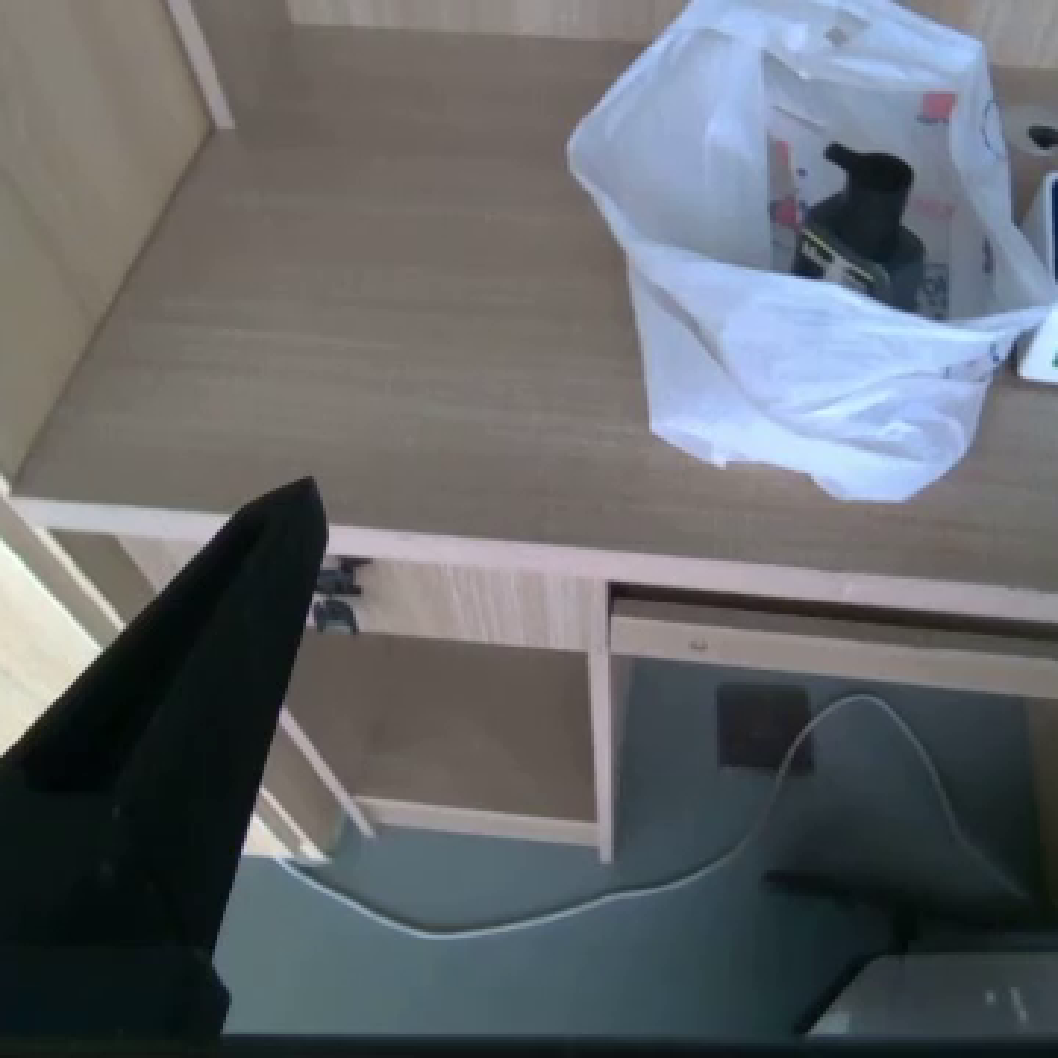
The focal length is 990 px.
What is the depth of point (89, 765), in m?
0.087
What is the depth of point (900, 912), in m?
1.030
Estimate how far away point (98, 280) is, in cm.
56.3
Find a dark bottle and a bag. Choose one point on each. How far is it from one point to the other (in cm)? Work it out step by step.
Dark bottle: at (856, 251), depth ~ 46.5 cm
Bag: at (818, 383), depth ~ 45.0 cm
Gap in the image plane ~ 6.9 cm
Depth gap = 46.5 - 45.0 = 1.5 cm
Total distance = sqrt(gap in the image plane**2 + depth gap**2) = sqrt(6.9**2 + 1.5**2) = 7.1 cm
